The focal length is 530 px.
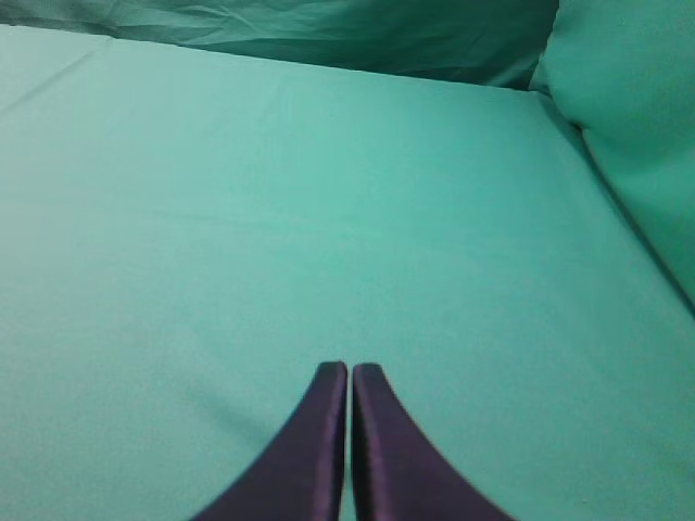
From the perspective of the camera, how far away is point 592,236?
0.38 metres

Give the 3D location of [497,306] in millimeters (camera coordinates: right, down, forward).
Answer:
(89, 40, 322)

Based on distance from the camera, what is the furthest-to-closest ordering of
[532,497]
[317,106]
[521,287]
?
1. [317,106]
2. [521,287]
3. [532,497]

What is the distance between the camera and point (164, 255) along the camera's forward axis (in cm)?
33.5

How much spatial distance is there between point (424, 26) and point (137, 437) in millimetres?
491

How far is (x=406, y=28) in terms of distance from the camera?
577 millimetres

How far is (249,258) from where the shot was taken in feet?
1.11

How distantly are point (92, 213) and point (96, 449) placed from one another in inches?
6.83

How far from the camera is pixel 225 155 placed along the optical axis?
0.42 m

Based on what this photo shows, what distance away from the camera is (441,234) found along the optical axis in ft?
1.21

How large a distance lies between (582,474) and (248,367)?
0.17m

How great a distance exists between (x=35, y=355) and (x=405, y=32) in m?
0.47

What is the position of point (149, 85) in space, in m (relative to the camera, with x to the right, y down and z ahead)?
(-0.187, -0.145, 0.499)

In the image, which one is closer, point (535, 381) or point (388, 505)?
point (388, 505)

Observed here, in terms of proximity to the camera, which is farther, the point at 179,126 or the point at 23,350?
the point at 179,126

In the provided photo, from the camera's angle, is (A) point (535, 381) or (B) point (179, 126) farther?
(B) point (179, 126)

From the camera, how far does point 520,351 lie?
0.30 m

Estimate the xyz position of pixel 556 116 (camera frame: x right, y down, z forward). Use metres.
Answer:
(0.198, -0.119, 0.514)

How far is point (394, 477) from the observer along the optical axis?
74mm

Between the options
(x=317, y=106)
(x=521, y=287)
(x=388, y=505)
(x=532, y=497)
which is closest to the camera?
(x=388, y=505)

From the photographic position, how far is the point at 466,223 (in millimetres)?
380

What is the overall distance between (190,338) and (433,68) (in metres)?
0.44

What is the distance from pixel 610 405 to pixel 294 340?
16.8cm
